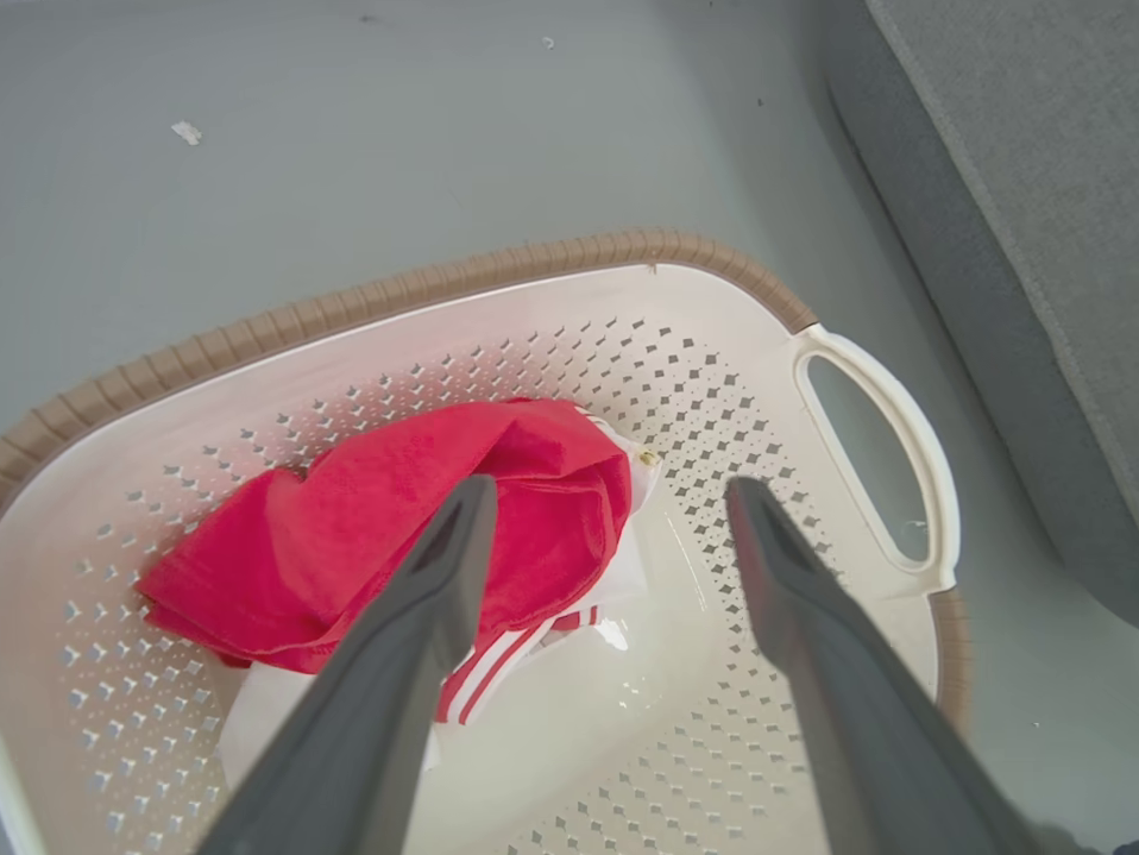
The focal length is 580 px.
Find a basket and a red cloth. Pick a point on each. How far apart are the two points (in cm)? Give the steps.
Basket: at (631, 750), depth ≈ 28.1 cm
Red cloth: at (262, 586), depth ≈ 19.5 cm
Offset in the image plane ≈ 16.7 cm
Depth offset = 28.1 - 19.5 = 8.6 cm
Straight-line distance = sqrt(offset in the image plane^2 + depth offset^2) = sqrt(16.7^2 + 8.6^2) = 18.8 cm
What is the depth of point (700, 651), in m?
0.317
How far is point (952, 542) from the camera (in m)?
0.211
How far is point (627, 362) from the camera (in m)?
0.275
